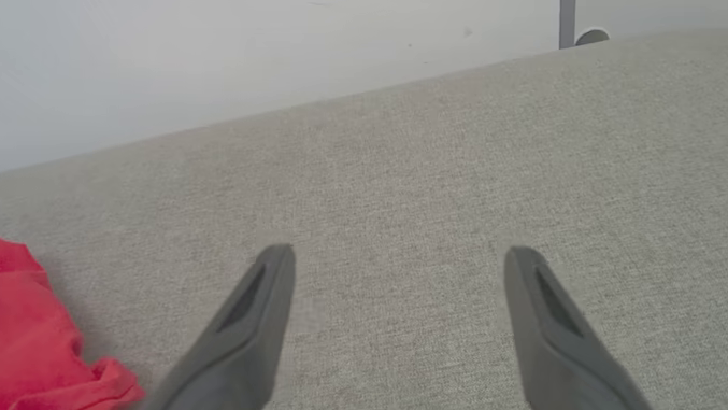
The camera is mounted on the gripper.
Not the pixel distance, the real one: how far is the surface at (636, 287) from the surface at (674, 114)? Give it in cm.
14.4 cm

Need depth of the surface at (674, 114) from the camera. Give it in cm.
31.4 cm

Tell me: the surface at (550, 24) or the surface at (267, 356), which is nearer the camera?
the surface at (267, 356)

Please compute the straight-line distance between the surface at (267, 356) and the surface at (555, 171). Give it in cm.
23.8 cm

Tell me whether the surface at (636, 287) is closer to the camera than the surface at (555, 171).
yes

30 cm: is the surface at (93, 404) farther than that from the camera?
no

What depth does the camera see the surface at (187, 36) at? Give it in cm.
54.4 cm

